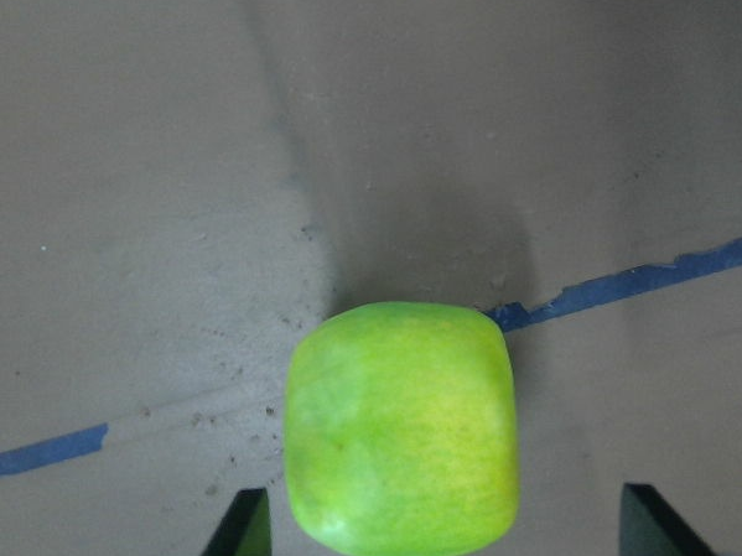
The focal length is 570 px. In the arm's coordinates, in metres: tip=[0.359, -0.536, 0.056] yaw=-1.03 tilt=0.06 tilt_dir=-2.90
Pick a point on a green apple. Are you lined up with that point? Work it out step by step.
Green apple: at (400, 436)
Going straight down, the gripper lands at: (442, 502)
Error right in the image ≈ -0.011 m
Error up in the image ≈ 0.024 m
Image right, in the arm's axes = (cos(yaw), sin(yaw)) = (cos(-1.03), sin(-1.03)) = (0.515, -0.857)
Image up, in the arm's axes = (-sin(yaw), cos(yaw)) = (0.857, 0.515)
Move = error right × image right + error up × image up = -0.011 × (0.515, -0.857) + 0.024 × (0.857, 0.515) = (0.015, 0.022) m
Target = tip + move = (0.359, -0.536) + (0.015, 0.022) = (0.374, -0.514) m
Distance to move = √(0.015² + 0.022²) = 0.027 m
Lined up (within 0.02 m)? 0.027 ≥ 0.02, so no
